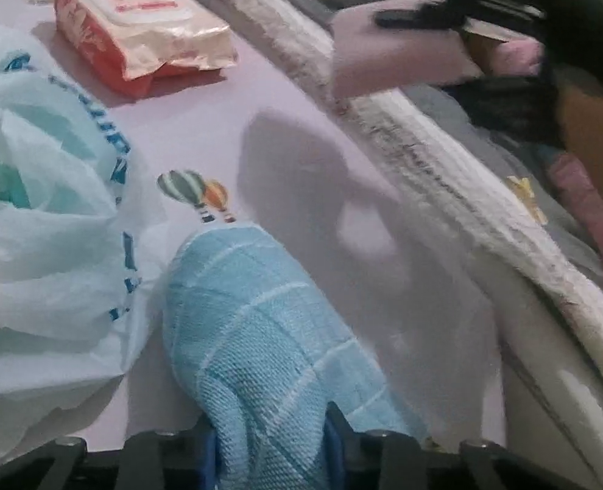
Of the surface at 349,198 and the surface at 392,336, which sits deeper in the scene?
surface at 349,198
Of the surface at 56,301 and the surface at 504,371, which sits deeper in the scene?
surface at 504,371
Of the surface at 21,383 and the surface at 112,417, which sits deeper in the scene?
surface at 112,417
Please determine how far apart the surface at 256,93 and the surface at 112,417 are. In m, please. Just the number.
0.300
